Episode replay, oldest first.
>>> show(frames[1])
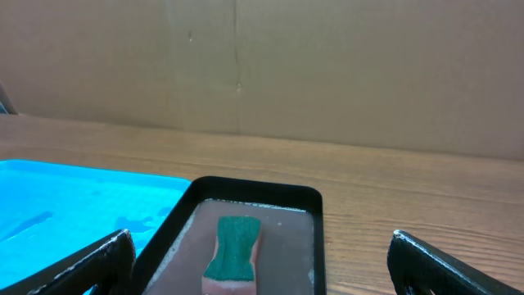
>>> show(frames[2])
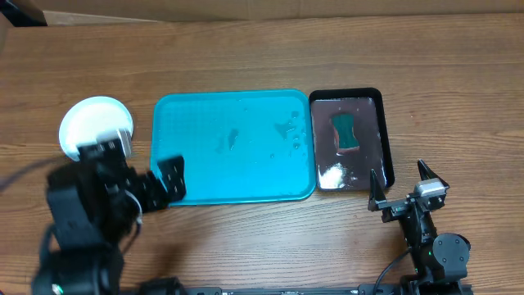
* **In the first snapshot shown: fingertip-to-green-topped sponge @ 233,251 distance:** 211 millimetres
